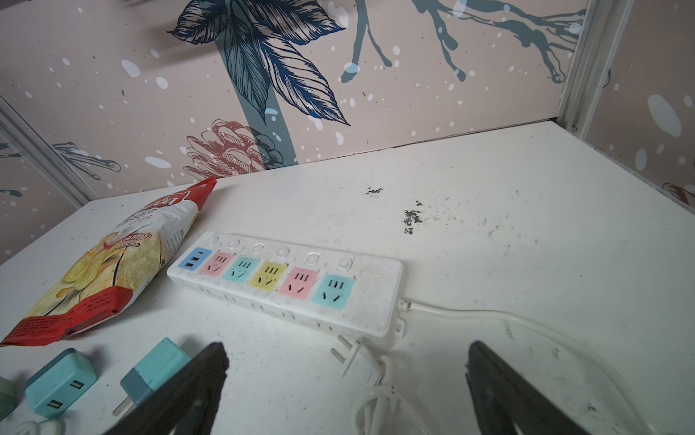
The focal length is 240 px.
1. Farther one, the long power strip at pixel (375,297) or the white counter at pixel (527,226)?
the white counter
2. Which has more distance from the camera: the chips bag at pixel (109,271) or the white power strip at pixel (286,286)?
the chips bag
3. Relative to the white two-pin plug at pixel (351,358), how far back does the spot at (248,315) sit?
roughly 0.084 m
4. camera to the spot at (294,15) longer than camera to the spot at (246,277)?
yes
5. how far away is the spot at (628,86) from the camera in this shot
roughly 0.371 m
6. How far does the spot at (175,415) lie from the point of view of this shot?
roughly 0.068 m
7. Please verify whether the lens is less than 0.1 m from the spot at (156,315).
no
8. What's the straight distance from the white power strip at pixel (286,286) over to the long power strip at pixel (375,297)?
roughly 0.096 m
